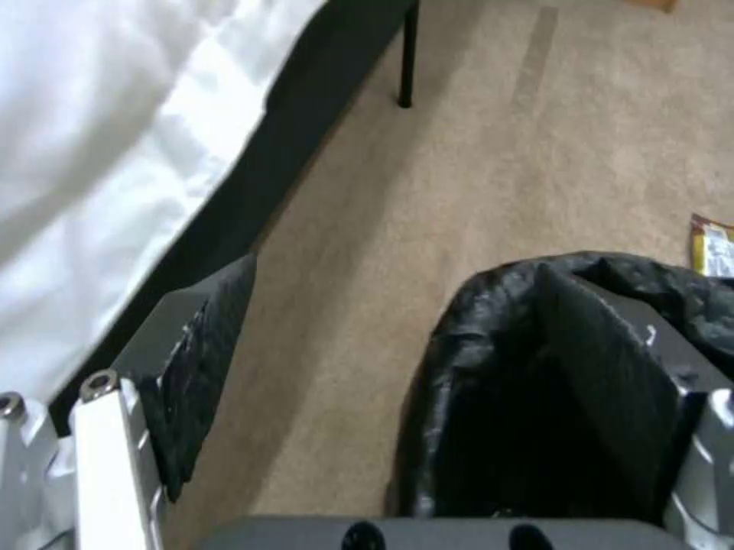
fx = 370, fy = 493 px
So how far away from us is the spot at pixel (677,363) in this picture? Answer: 0.082 metres or so.
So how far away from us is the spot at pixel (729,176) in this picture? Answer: 0.738 metres or so.
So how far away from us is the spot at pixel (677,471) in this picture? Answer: 0.080 metres or so.
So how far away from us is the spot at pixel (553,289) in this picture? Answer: 0.125 metres or so.
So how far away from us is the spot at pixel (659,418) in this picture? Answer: 0.081 metres or so.
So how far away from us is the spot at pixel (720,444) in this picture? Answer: 0.071 metres or so.
